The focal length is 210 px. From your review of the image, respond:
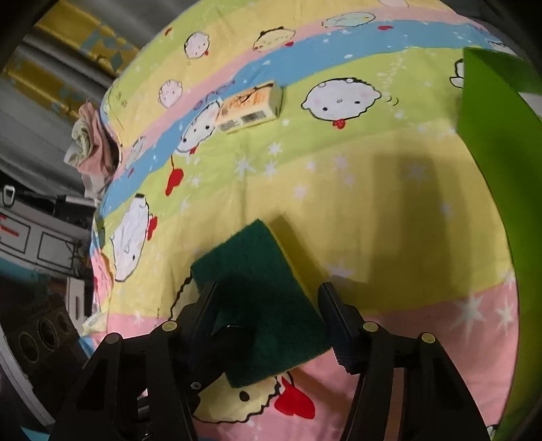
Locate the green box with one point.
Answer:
[491, 142]

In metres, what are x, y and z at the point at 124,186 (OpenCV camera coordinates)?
(-0.339, -0.108, 0.398)

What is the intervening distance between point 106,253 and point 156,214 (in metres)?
0.207

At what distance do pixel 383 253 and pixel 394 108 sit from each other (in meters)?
0.121

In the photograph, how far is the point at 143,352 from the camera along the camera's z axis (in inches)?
2.38

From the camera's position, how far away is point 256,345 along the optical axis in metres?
0.101

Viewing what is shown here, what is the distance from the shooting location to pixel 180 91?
0.389 m

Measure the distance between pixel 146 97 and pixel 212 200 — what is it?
1.524ft

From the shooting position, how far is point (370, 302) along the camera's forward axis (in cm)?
10.5

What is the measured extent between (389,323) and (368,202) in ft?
0.248

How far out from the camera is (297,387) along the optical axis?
0.338 feet

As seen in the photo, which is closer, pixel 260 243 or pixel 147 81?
pixel 260 243

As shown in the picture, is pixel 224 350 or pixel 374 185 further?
pixel 374 185

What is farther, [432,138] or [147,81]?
[147,81]

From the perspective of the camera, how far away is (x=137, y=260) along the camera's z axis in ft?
0.874

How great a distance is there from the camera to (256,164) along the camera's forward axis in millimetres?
186

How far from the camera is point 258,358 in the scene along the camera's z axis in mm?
98

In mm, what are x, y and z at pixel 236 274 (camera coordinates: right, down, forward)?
(-20, 25, 123)
